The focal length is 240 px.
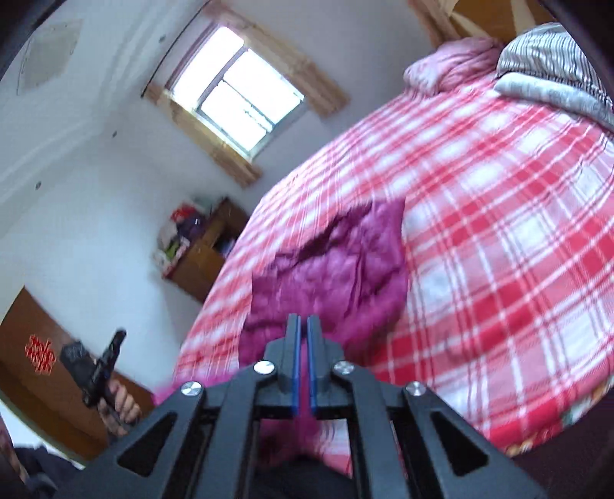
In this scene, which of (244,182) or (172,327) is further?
(244,182)

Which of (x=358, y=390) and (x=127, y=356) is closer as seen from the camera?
(x=358, y=390)

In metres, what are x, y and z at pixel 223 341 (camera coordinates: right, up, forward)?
(-0.235, -0.242, 0.673)

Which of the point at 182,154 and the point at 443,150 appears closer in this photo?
the point at 443,150

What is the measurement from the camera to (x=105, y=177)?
2.039 m

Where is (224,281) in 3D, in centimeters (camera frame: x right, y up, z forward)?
(-37.0, -9.0, 112.1)

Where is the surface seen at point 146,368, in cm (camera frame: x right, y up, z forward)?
(-149.3, -102.1, 177.2)

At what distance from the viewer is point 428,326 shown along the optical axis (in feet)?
0.847

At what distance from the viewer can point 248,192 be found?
276.8cm

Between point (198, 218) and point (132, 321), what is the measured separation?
1.364 meters

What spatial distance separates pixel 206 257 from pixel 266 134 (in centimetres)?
146.9

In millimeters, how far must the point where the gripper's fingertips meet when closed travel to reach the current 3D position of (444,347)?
199

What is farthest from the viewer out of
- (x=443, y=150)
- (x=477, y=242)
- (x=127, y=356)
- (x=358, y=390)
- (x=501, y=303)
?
(x=127, y=356)

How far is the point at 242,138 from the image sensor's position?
2.398 meters

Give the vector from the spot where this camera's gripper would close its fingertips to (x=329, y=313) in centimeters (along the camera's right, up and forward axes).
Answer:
(4.3, -4.0, 22.1)

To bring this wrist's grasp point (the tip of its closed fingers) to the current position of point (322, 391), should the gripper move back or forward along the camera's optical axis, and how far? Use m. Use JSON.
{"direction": "back", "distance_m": 0.058}

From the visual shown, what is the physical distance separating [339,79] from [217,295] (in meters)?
2.080

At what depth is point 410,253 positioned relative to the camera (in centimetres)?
36.2

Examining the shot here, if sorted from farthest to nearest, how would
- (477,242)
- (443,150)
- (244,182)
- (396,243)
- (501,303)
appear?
1. (244,182)
2. (443,150)
3. (396,243)
4. (477,242)
5. (501,303)

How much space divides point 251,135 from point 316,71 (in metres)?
1.061

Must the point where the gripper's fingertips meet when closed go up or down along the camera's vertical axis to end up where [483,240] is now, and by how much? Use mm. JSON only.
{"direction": "up", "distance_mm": 67}

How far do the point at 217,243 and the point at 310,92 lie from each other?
6.320 feet

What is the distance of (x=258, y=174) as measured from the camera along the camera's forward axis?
8.244 ft

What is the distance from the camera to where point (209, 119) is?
2220 mm

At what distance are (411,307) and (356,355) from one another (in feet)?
0.335

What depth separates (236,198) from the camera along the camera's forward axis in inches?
112.25

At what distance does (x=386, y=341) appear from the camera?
0.961 feet
